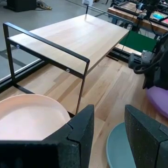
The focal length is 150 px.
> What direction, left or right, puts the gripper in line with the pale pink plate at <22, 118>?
left
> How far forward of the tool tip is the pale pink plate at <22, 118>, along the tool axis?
21 cm
